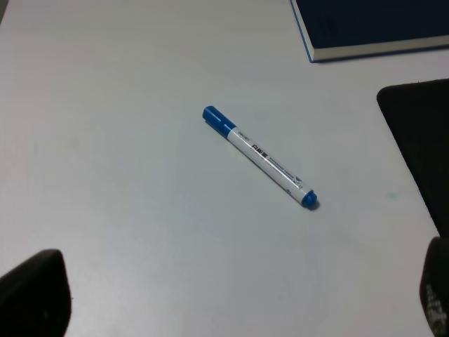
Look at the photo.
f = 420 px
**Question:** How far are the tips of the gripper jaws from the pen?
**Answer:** The Euclidean distance from the gripper fingertips to the pen is 0.265 m.

